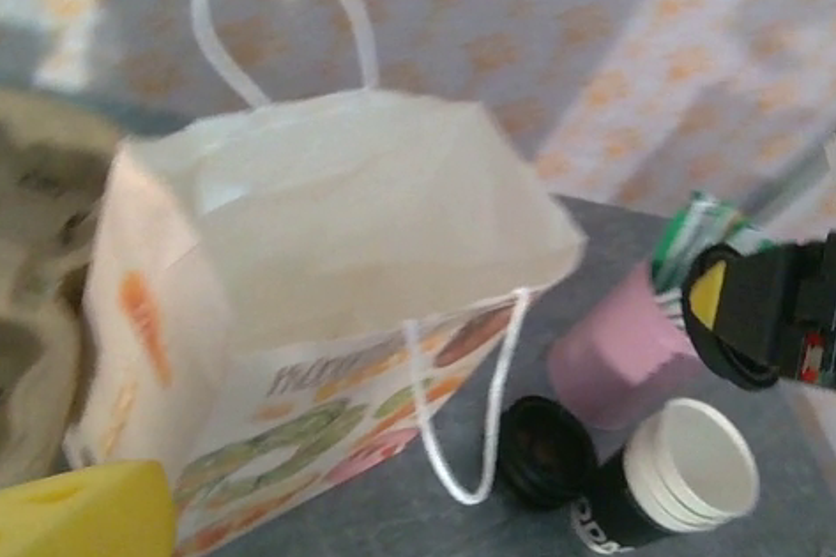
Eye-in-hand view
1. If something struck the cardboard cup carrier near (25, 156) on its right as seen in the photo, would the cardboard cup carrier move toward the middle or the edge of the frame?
The edge.
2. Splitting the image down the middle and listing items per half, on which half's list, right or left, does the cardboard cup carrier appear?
Left.
